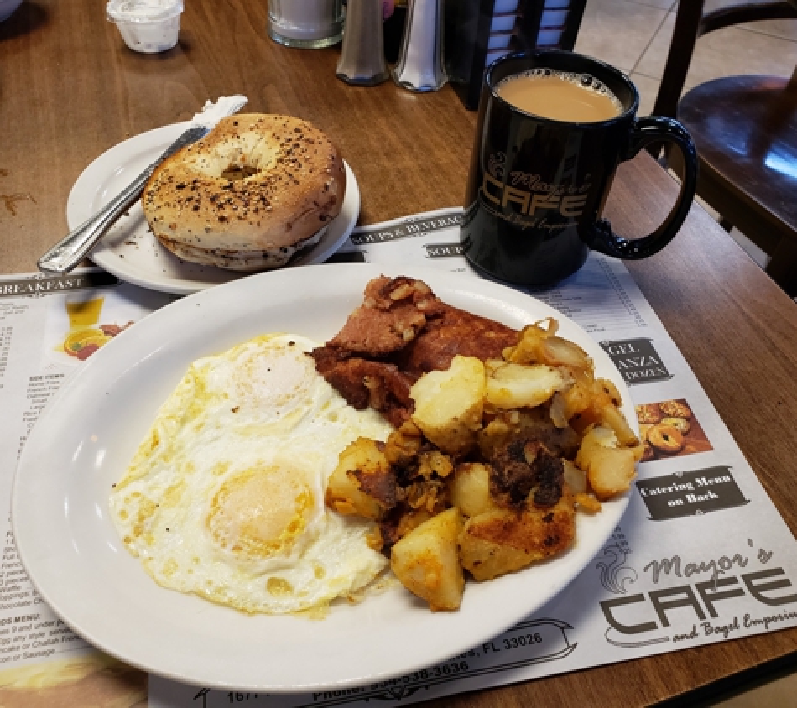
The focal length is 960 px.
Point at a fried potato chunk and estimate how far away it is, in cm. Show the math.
Position in the image: (515, 537)
Endpoints: (460, 557), (574, 517)
Apparent size = √((574 − 460)² + (557 − 517)²) = 121 px
True size ≈ 5.0 cm
Distance = focal length × true size ÷ apparent size = 960 × 5.0 ÷ 121 = 39.7 cm
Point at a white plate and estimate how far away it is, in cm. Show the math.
Position in the image: (203, 626)
Endpoints: (17, 490), (616, 525)
Apparent size = √((616 − 17)² + (525 − 490)²) = 600 px
True size ≈ 25.3 cm
Distance = focal length × true size ÷ apparent size = 960 × 25.3 ÷ 600 = 40.5 cm
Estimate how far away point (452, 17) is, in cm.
70.0
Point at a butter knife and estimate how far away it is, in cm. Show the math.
Position in the image: (130, 193)
Endpoints: (42, 272), (244, 96)
Apparent size = √((244 − 42)² + (272 − 96)²) = 268 px
True size ≈ 14.7 cm
Distance = focal length × true size ÷ apparent size = 960 × 14.7 ÷ 268 = 52.7 cm
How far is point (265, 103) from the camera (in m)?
0.696
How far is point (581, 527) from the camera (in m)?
0.408
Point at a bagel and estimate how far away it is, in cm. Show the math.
Position in the image: (247, 193)
Endpoints: (148, 222), (343, 165)
Apparent size = √((343 − 148)² + (222 − 165)²) = 203 px
True size ≈ 11.2 cm
Distance = focal length × true size ÷ apparent size = 960 × 11.2 ÷ 203 = 53.0 cm
